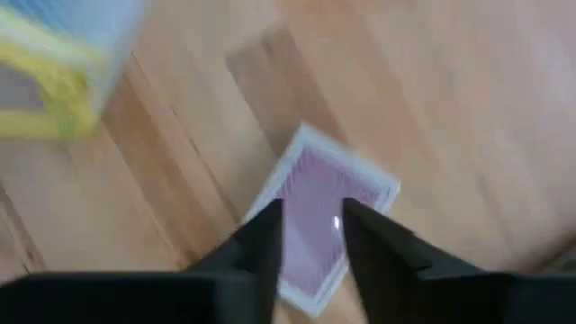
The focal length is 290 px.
lens-to-spot at [181, 202] distance	0.186 metres
farther from lens, the spot at [382, 231] or the spot at [461, 96]	the spot at [461, 96]
the spot at [283, 71] distance from lens	0.179 metres
depth reading for the spot at [322, 260]	0.186 metres
d(the spot at [274, 183], the spot at [283, 71])	0.069 metres
